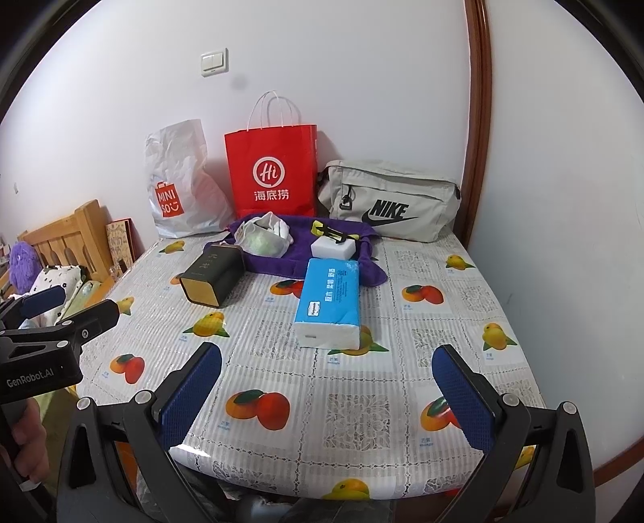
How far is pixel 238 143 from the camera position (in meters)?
0.552

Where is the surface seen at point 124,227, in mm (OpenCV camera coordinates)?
(-837, -190, 759)

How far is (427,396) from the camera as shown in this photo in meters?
0.280

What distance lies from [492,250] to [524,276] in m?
0.167

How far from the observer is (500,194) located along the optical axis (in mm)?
562

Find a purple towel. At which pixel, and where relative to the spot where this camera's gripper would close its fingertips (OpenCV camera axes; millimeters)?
(282, 262), offset (-89, -59, 351)

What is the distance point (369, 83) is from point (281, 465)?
2.792 feet

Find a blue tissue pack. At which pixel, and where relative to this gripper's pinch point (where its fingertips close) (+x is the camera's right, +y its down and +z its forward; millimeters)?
[330, 300], offset (4, 1, 224)

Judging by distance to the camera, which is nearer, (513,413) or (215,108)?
(513,413)

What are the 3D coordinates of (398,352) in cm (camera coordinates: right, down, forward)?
(10.6, 11.7, 34.4)

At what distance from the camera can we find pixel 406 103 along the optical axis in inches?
22.84

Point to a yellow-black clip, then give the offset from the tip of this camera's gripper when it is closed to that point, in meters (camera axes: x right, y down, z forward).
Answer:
[328,231], offset (0.002, -0.126, 0.395)

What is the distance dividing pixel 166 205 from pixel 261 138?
31.2cm

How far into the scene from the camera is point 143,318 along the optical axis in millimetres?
384

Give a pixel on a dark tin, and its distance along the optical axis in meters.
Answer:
(213, 278), 0.397 meters

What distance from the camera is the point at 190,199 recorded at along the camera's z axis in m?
0.554

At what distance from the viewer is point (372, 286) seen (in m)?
0.469

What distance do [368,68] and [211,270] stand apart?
2.226ft

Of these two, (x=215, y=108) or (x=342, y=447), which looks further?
(x=215, y=108)

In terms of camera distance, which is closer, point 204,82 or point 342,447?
point 342,447

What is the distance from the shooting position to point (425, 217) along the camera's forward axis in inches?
22.98
